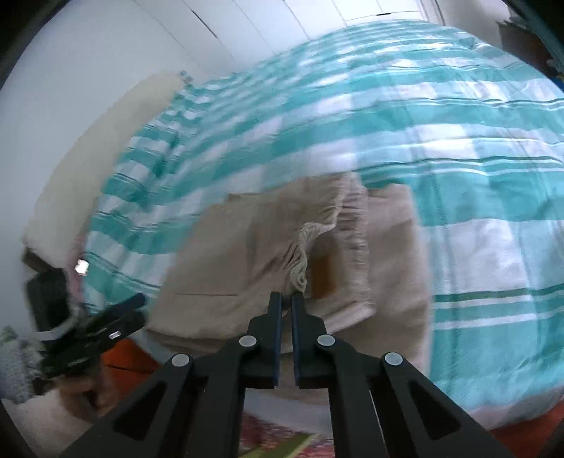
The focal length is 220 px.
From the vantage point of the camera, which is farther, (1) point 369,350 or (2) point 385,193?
(2) point 385,193

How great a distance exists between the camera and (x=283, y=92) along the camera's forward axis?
53.8 cm

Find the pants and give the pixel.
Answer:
(246, 260)

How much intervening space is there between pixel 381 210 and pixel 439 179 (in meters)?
0.085

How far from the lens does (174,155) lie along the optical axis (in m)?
0.812

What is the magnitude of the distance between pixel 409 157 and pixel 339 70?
0.431 m

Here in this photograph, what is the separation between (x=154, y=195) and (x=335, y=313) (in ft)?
2.558

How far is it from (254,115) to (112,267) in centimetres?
64.9

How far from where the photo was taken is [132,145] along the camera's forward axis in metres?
0.786

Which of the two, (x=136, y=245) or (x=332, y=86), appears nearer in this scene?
(x=332, y=86)

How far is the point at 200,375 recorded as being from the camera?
0.209 feet

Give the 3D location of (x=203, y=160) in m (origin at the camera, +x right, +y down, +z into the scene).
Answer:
(-0.232, -0.235, 0.563)

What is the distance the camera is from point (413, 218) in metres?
0.187

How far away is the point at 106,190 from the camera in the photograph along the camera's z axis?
64.9cm

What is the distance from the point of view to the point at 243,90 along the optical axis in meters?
0.816

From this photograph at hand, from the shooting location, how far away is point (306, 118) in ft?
1.271

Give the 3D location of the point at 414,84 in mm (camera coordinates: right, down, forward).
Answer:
(255, -308, 283)

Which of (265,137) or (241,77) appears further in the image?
(241,77)
